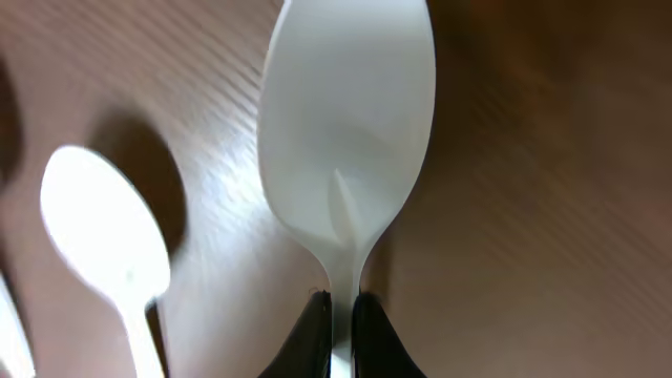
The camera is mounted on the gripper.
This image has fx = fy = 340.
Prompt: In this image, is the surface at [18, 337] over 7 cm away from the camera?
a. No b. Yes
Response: b.

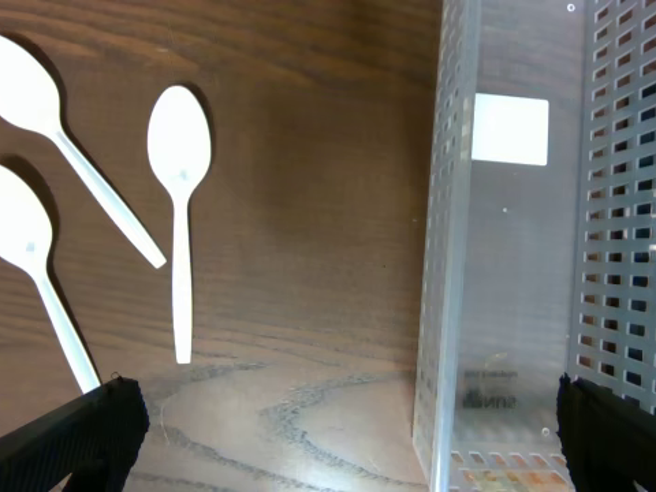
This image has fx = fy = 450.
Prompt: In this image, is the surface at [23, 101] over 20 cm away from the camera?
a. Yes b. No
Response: a.

